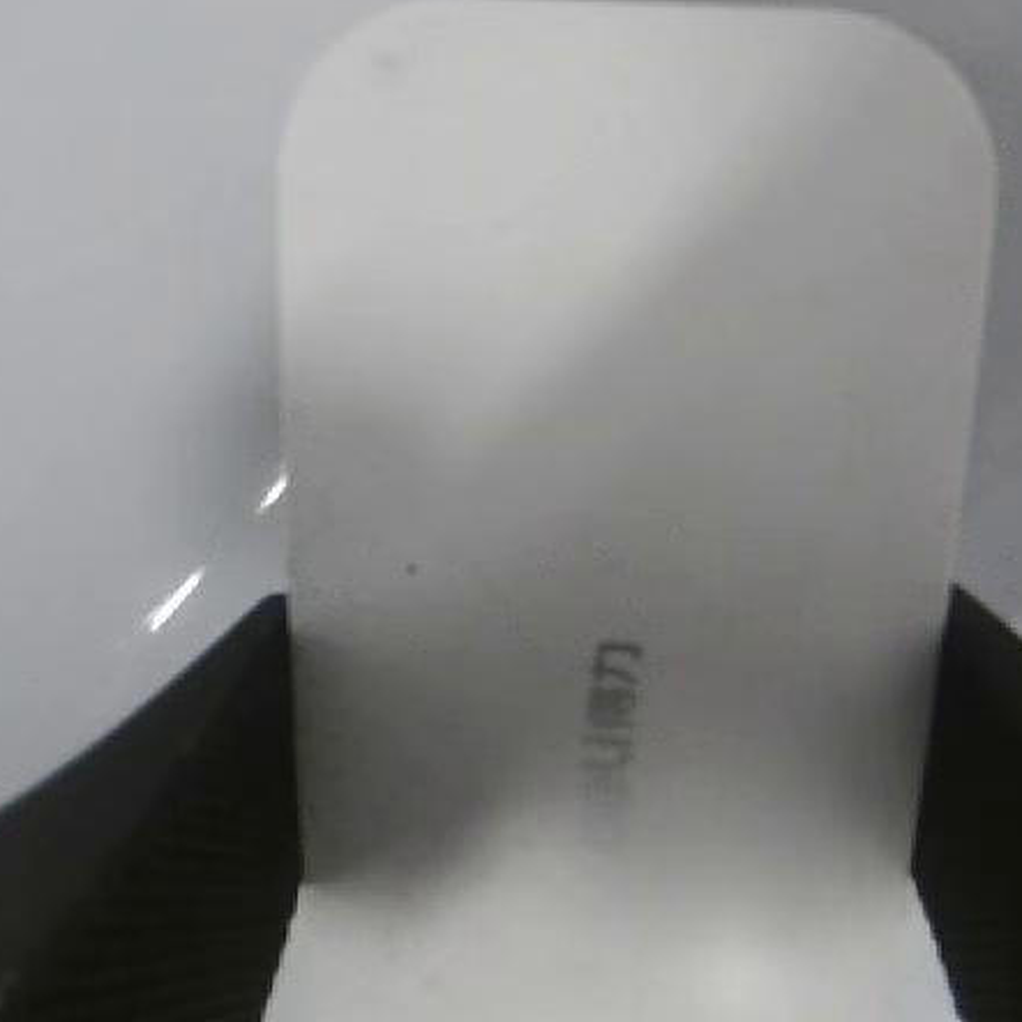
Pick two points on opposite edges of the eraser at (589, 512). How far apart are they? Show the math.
Physical size ≈ 6.3 cm
Edges: (291, 508), (956, 517)
Apparent size = √((956 − 291)² + (517 − 508)²) = 665 px
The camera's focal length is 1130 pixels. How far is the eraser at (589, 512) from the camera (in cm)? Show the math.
Depth = focal length × physical size ÷ apparent size = 1130 × 6.3 ÷ 665 = 10.7 cm
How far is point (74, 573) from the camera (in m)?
0.15
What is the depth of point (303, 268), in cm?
10.5
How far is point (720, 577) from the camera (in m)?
0.11
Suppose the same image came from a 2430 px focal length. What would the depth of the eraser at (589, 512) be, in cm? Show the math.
Depth = focal length × physical size ÷ apparent size = 2430 × 6.3 ÷ 665 = 23.0 cm
